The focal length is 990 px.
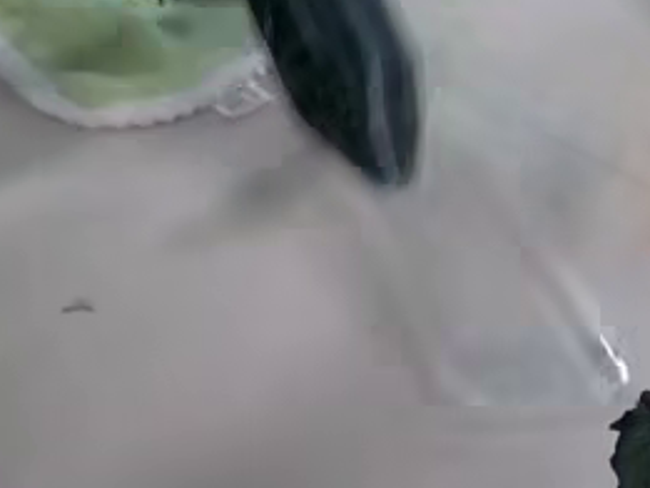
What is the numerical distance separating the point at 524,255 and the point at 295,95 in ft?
0.322

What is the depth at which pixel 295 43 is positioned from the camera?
0.879ft

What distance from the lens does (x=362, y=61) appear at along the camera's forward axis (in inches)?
10.37

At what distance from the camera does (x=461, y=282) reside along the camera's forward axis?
0.312m

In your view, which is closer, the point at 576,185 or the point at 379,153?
the point at 379,153

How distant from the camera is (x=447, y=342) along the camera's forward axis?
0.948 ft

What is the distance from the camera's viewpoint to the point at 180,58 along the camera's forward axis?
360 millimetres

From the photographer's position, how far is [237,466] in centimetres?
23.9

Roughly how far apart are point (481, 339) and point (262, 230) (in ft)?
0.247

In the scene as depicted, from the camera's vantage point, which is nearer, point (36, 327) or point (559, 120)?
point (36, 327)

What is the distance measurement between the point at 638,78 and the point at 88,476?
289 millimetres

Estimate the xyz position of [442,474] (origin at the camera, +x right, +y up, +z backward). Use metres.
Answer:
(0.029, -0.058, -0.250)

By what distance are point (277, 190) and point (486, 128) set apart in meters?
0.084

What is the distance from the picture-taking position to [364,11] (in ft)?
0.876

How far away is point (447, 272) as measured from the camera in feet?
1.032

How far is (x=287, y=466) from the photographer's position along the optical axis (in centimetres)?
24.3

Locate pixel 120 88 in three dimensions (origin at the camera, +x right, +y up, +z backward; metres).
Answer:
(-0.071, 0.054, -0.345)

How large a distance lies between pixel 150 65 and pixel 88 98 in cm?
2.8

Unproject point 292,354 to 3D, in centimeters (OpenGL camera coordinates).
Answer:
(-0.9, -3.1, -27.3)
